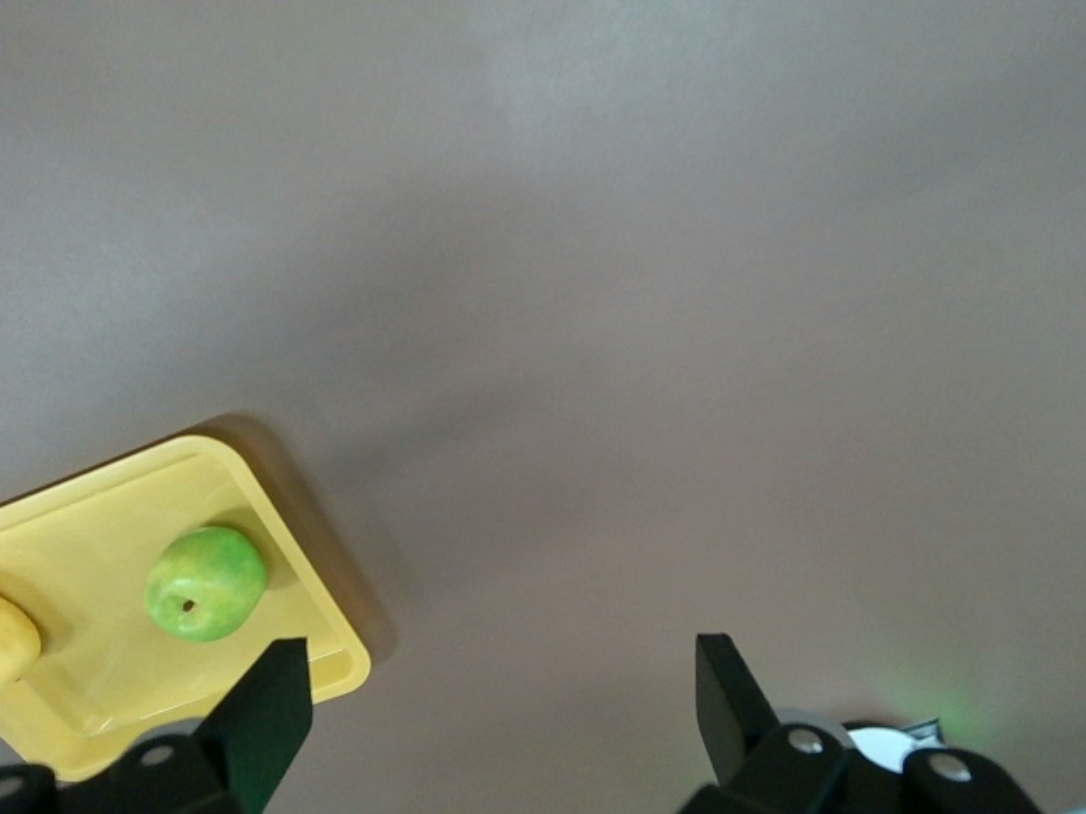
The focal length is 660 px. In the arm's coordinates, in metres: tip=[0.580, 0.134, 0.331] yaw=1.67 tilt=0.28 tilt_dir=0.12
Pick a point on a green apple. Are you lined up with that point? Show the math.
Green apple: pixel (209, 580)
Where the gripper would land: (523, 314)
Error right in the image ≈ -0.229 m
Error up in the image ≈ -0.171 m
Image right, in the arm's axes = (cos(yaw), sin(yaw)) = (cos(1.67), sin(1.67)) = (-0.099, 0.995)
Image up, in the arm's axes = (-sin(yaw), cos(yaw)) = (-0.995, -0.099)
Move = error right × image right + error up × image up = -0.229 × (-0.099, 0.995) + (-0.171) × (-0.995, -0.099) = (0.193, -0.211) m
Goal = tip + move = (0.580, 0.134) + (0.193, -0.211) = (0.773, -0.077) m
Distance to move = √(0.193² + (-0.211)²) = 0.286 m
Lined up (within 0.02 m)? 0.286 ≥ 0.02, so no
